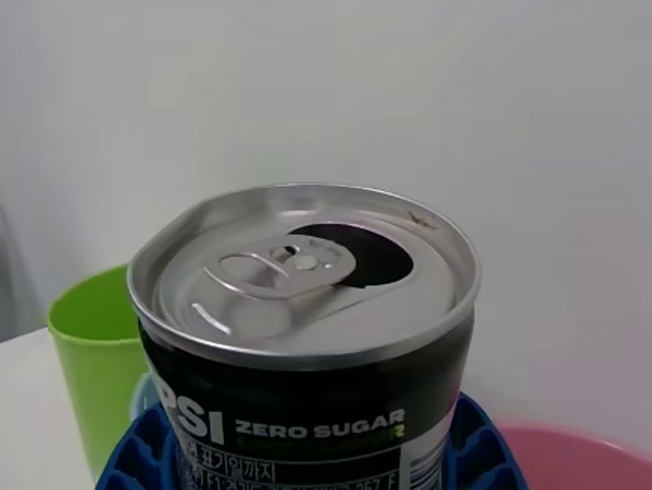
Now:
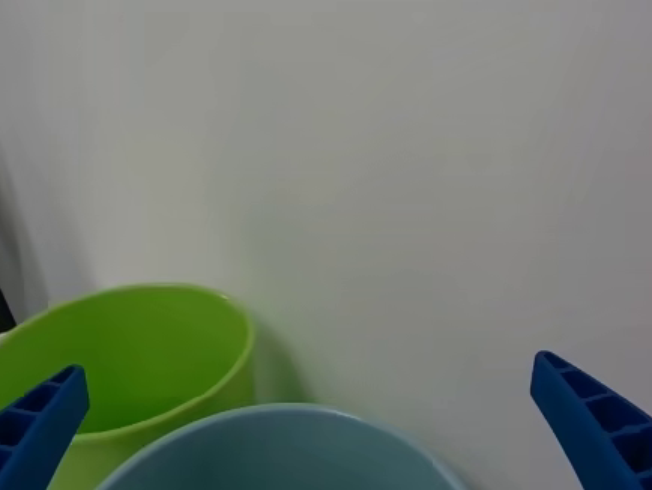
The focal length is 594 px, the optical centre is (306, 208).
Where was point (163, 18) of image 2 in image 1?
[170, 50]
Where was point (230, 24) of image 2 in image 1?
[226, 52]
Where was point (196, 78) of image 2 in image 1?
[199, 94]
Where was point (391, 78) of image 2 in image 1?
[341, 79]
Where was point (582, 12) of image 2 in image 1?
[444, 30]
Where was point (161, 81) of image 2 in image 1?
[169, 100]
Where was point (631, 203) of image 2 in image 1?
[480, 138]
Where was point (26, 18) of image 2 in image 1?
[37, 58]
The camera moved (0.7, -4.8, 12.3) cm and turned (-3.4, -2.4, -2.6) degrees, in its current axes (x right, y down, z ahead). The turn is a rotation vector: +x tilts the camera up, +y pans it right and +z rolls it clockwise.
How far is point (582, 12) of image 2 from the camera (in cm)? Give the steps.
In image 1: (444, 30)
Lens distortion: small
Corrected for the turn = (444, 30) rotated by (3.4, 2.4, 2.6) degrees = (483, -4)
Parallax in x = 483 - 582 = -99 px
Pixels from centre = 483 - 306 = 177 px
Depth = (focal length · move right - pixels from centre · move ahead) / parallax = (594 · 0.7 - 177 · 12.3) / (-99) = (415.8 - 2177.1) / (-99) = -1761.3 / (-99) = 17.8 cm
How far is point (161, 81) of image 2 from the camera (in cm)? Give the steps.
In image 1: (169, 100)
Lens distortion: small
Corrected for the turn = (169, 100) rotated by (3.4, 2.4, 2.6) degrees = (199, 59)
Parallax in x = 199 - 161 = 38 px
Pixels from centre = 199 - 306 = -107 px
Depth = (focal length · move right - pixels from centre · move ahead) / parallax = (594 · 0.7 - (-107) · 12.3) / 38 = (415.8 - (-1316.1)) / 38 = 1731.9 / 38 = 45.6 cm
